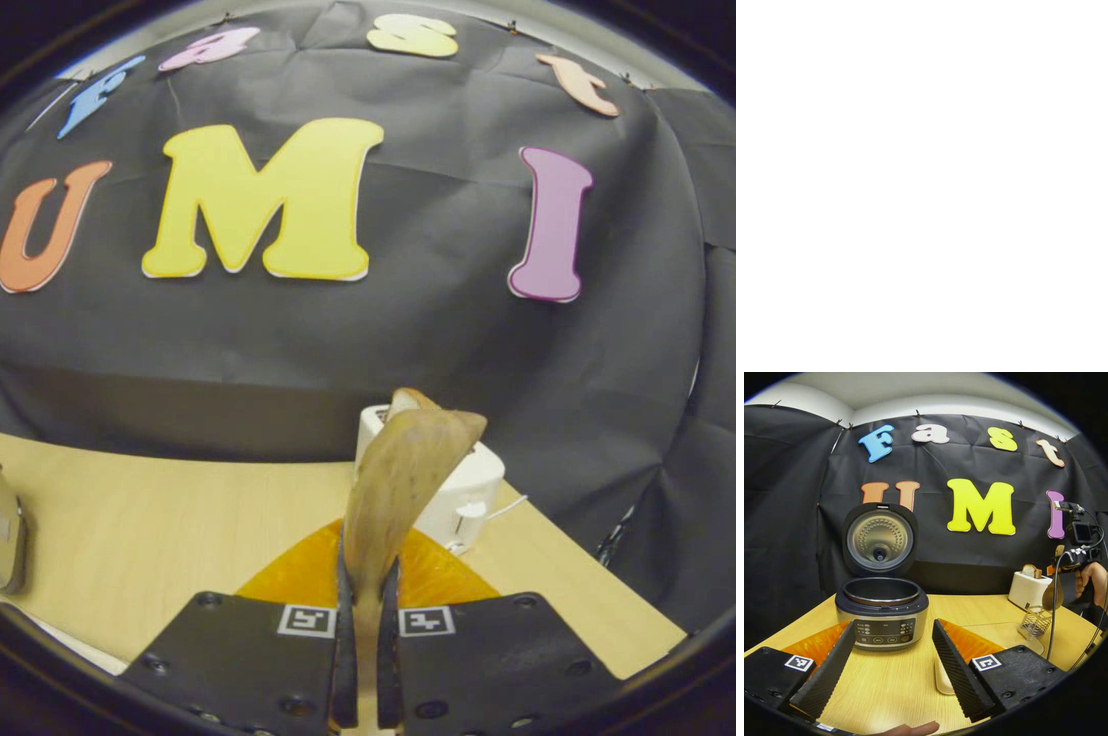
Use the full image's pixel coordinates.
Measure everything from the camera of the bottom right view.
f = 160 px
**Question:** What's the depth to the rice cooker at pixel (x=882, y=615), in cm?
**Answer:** About 26.2 cm.

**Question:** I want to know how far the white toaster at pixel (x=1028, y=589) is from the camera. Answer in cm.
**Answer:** About 55.5 cm.

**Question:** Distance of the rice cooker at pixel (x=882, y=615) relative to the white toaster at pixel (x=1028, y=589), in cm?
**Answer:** About 59.1 cm.

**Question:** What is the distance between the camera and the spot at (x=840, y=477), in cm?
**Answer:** About 74.5 cm.

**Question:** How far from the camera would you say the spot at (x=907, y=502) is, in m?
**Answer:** About 0.744 m.

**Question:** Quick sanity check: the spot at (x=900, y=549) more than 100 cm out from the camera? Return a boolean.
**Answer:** False

